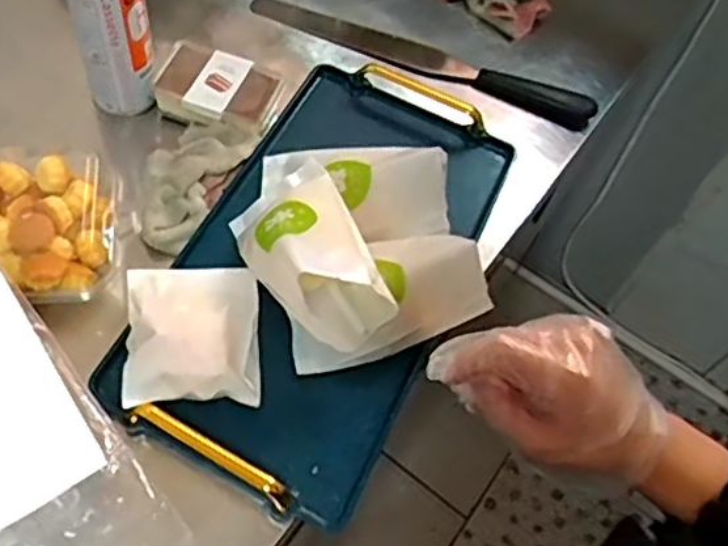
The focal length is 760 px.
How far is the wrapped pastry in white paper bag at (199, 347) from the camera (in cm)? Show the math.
Edge pixels: (193, 269), (193, 401)
True size ≈ 10.2 cm
Size in pixels = 401 − 269 = 132 px
Distance = focal length × true size ÷ size in pixels = 760 × 10.2 ÷ 132 = 58.7 cm
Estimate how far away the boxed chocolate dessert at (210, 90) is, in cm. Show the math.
Edge pixels: (156, 73), (277, 108)
True size ≈ 12.0 cm
Size in pixels = √((277 − 156)² + (108 − 73)²) = 126 px
Distance = focal length × true size ÷ size in pixels = 760 × 12.0 ÷ 126 = 72.4 cm
